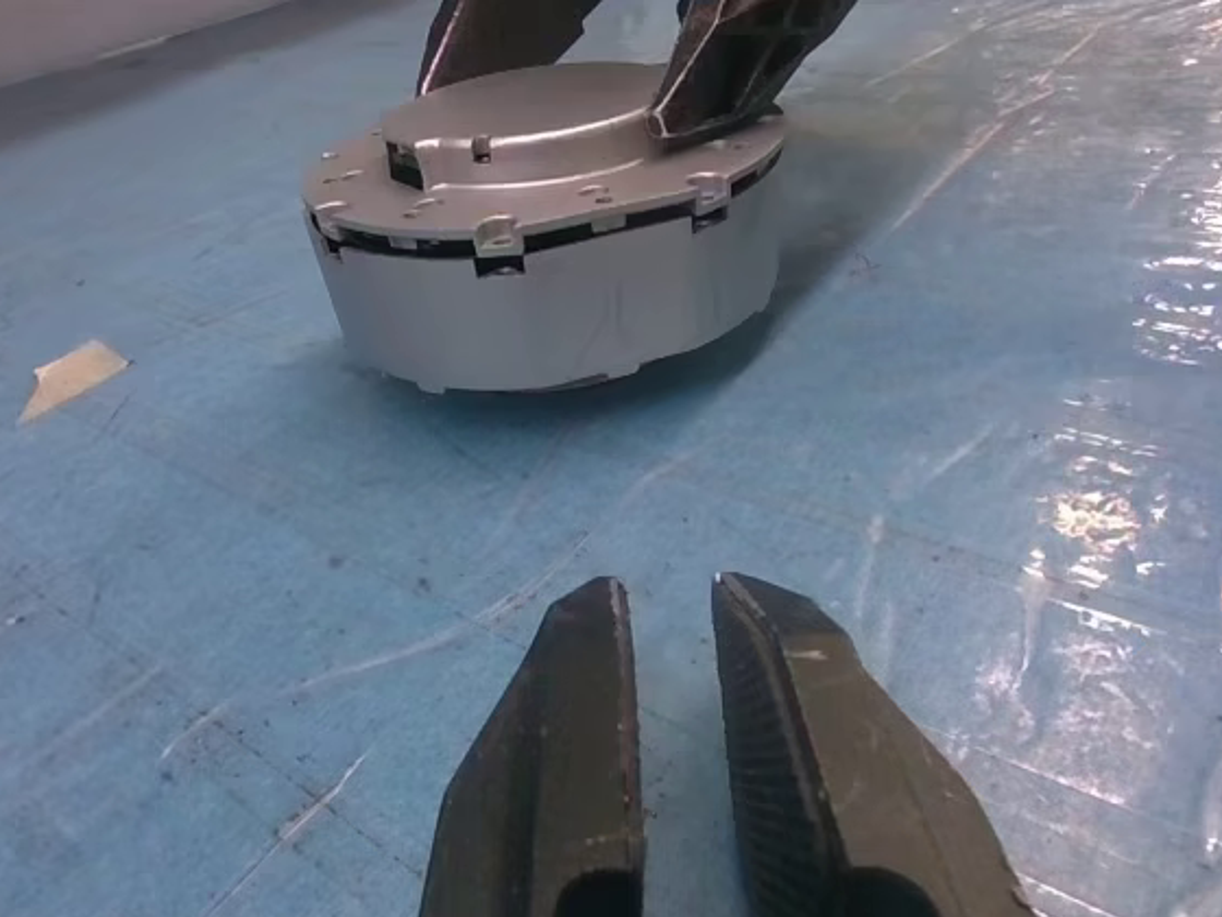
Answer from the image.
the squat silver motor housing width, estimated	7.9 centimetres
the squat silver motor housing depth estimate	13.4 centimetres
